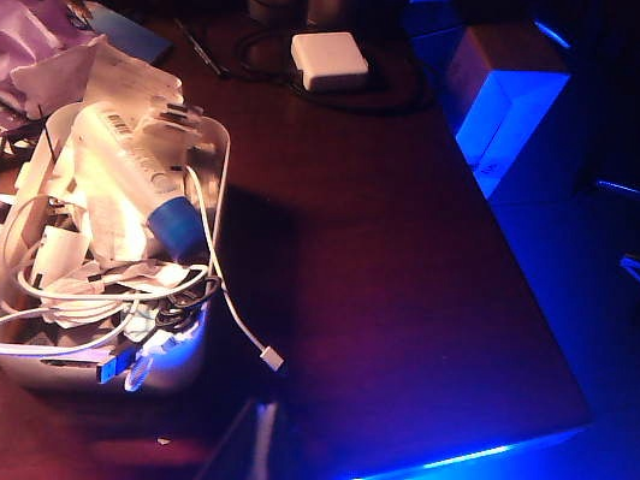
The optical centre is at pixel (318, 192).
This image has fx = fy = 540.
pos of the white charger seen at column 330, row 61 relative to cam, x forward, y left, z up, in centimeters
[65.5, -1.4, 15.7]
